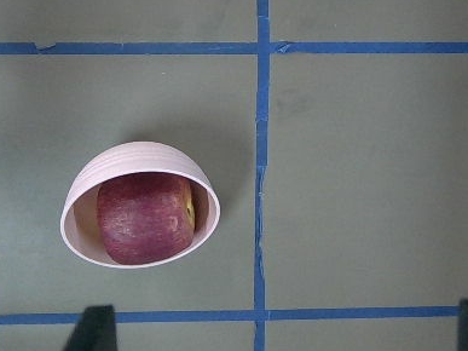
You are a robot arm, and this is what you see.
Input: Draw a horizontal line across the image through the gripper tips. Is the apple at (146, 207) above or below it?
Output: above
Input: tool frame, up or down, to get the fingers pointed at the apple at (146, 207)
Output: down
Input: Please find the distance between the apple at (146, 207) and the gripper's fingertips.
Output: around 10.7 in
